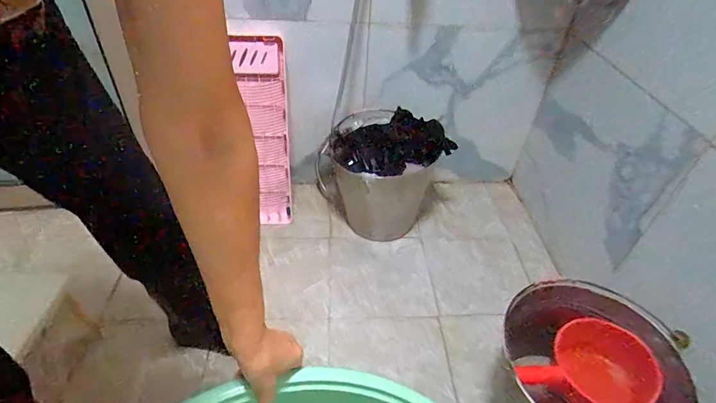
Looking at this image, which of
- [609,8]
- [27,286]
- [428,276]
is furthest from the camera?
[428,276]

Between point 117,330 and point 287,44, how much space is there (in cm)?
86.9

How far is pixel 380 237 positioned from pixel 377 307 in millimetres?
241

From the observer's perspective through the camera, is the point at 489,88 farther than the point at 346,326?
Yes

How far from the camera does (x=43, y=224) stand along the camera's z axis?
3.342 ft

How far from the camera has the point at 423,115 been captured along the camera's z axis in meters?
1.28

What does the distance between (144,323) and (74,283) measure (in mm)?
200

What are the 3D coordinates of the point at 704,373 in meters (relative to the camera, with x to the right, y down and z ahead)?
(0.616, 0.305, 0.725)

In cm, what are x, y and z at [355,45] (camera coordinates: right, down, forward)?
(-0.6, -43.4, 113.3)

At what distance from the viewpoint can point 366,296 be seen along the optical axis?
3.864ft

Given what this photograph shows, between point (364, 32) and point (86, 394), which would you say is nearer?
point (86, 394)

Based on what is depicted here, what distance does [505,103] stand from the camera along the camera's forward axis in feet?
4.22

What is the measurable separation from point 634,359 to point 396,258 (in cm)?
67.2

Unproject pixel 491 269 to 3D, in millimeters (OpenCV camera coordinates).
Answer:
(415, 211, 1269)

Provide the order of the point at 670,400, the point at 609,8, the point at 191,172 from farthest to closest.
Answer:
1. the point at 609,8
2. the point at 670,400
3. the point at 191,172

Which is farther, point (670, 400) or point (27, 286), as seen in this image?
point (27, 286)

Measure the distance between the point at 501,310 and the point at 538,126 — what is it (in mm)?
545

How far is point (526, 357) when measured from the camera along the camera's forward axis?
937 millimetres

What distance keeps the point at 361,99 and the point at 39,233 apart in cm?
92.3

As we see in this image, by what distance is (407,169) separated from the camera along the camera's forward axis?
1.22 meters

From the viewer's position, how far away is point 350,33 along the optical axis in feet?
3.52

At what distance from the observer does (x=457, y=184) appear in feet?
4.75

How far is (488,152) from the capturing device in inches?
54.66
